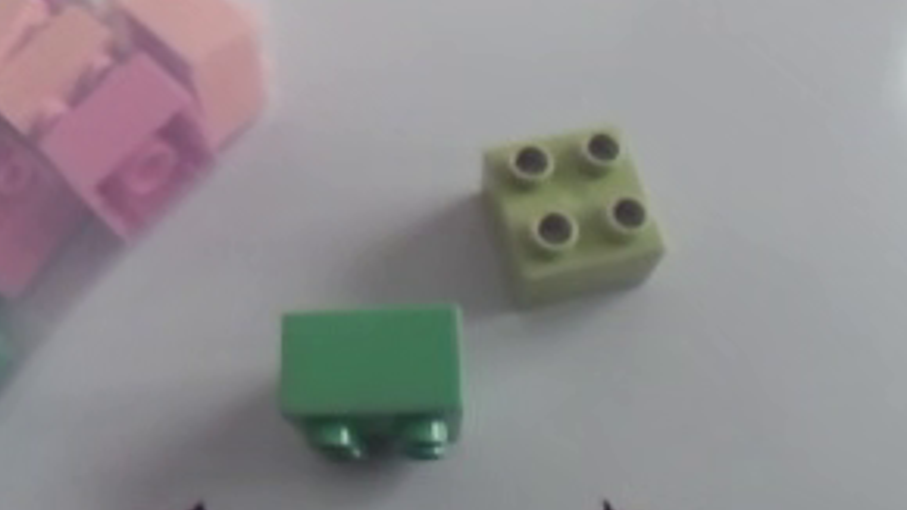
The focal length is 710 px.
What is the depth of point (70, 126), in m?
0.136
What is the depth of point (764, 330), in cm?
15.0
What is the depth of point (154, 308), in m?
0.161
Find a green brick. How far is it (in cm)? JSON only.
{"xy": [573, 223], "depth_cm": 13.5}
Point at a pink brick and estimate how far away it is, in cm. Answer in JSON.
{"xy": [129, 148], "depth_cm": 13.6}
